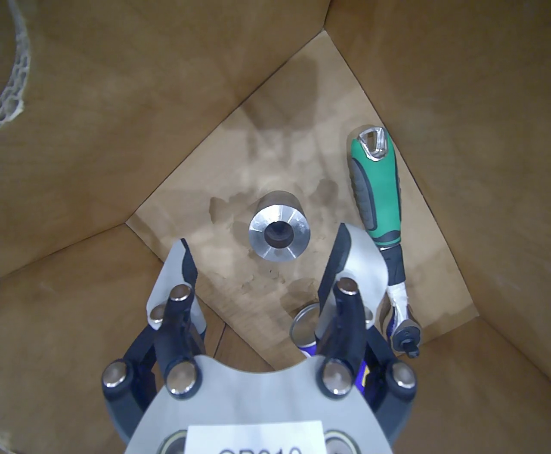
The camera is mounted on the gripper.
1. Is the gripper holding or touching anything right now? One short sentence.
The gripper is open and isn't holding anything.
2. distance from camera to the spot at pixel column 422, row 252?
I'd say 6.9 inches.
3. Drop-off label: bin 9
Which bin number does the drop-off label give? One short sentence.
The label says bin 9.
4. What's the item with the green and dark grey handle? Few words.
a hand tool, possibly a ratchet
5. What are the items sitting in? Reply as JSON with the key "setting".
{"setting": "cardboard box"}
